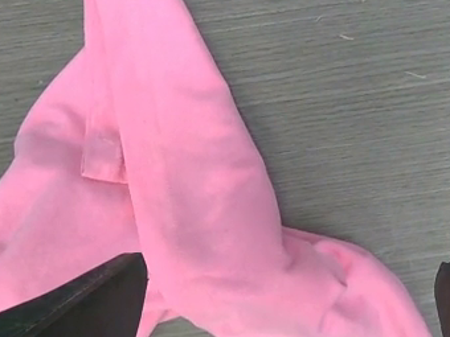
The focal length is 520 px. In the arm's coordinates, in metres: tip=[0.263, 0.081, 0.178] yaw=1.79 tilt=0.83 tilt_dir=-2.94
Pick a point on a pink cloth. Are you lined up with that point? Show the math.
Pink cloth: pixel (138, 157)
Where the gripper would land if lowered vertically: (287, 229)
Offset right in the picture ≈ -0.083 m
Offset up in the picture ≈ 0.039 m
Picture right, in the arm's axes = (cos(yaw), sin(yaw)) = (cos(1.79), sin(1.79)) = (-0.217, 0.976)
Picture up, in the arm's axes = (-sin(yaw), cos(yaw)) = (-0.976, -0.217)
Move = offset right × picture right + offset up × picture up = -0.083 × (-0.217, 0.976) + 0.039 × (-0.976, -0.217) = (-0.020, -0.089) m
Goal = tip + move = (0.263, 0.081) + (-0.020, -0.089) = (0.243, -0.008) m
Length of the move = √((-0.020)² + (-0.089)²) = 0.091 m
Lined up (within 0.02 m)? 0.091 ≥ 0.02, so no
